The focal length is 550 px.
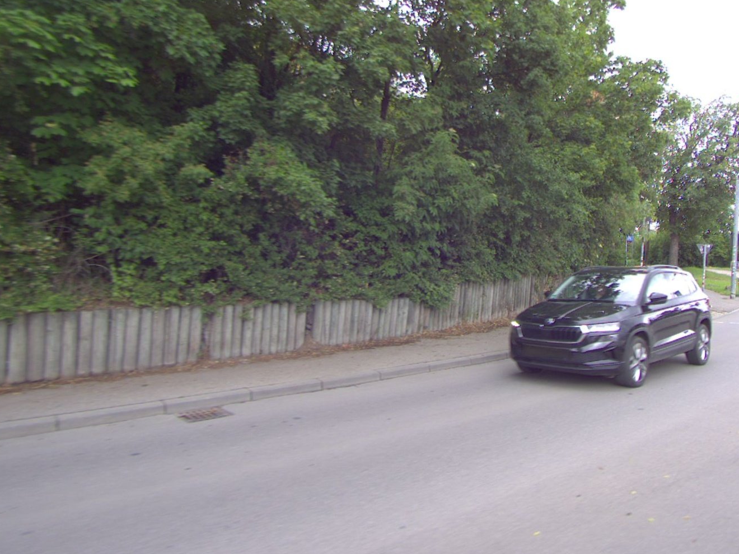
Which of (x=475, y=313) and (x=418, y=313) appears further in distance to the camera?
(x=475, y=313)

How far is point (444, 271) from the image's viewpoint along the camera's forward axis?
1197 cm

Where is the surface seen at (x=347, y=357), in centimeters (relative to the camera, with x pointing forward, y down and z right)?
(856, 120, -33)

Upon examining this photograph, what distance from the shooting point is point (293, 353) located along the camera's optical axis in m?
8.78

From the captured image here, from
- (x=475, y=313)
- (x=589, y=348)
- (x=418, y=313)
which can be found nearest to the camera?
(x=589, y=348)

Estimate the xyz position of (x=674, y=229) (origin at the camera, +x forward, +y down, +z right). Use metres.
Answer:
(42.55, -3.66, 24.29)

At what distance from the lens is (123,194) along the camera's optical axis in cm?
710

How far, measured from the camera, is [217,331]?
8286 mm

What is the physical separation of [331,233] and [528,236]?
19.3 ft

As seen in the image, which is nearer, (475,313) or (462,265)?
(462,265)

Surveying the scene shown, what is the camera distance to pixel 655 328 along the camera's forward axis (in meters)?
7.82

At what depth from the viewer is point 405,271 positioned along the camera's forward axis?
425 inches

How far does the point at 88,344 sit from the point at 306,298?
3.28 metres

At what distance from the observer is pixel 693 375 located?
25.1 ft

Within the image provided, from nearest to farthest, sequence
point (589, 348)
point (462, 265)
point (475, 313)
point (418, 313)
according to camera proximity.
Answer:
point (589, 348) → point (418, 313) → point (462, 265) → point (475, 313)

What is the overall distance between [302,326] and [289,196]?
2.77m

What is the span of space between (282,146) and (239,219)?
51.6 inches

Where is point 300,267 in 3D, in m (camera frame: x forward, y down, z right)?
(9.29, -0.16, -1.15)

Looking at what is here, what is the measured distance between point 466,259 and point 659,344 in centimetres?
501

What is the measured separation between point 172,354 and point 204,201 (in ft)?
6.88

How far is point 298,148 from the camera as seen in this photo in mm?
8203

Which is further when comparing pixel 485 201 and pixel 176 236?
pixel 485 201

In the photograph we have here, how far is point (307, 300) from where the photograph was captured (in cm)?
947
